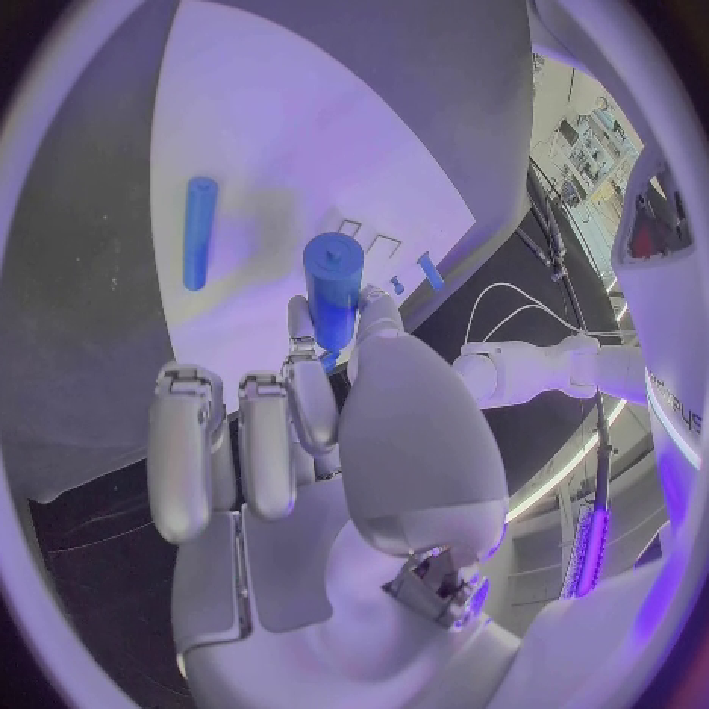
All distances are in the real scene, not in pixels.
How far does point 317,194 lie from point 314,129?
3.6 centimetres

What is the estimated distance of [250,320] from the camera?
17.0cm

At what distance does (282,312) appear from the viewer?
19.3cm

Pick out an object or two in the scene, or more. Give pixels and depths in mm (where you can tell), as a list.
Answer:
- thin blue peg (197, 231): 70 mm
- blue cylinder (334, 290)

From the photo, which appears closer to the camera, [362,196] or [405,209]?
[362,196]

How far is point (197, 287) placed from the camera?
0.09 meters

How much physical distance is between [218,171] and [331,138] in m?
0.06

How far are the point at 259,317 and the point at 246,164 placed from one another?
117 mm

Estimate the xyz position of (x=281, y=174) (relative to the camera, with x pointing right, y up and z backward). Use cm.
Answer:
(-3.9, 7.9, -9.1)

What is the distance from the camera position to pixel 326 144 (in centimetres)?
9.1

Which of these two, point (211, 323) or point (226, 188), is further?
point (211, 323)

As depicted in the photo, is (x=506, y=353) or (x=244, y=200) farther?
(x=506, y=353)

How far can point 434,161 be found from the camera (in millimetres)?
139

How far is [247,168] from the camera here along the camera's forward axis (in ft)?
0.25

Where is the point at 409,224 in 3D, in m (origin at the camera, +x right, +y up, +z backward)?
(0.059, 0.110, -0.197)

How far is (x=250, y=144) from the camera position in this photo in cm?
6.9

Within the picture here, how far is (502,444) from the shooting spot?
735 mm

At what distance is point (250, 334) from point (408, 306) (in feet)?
1.17
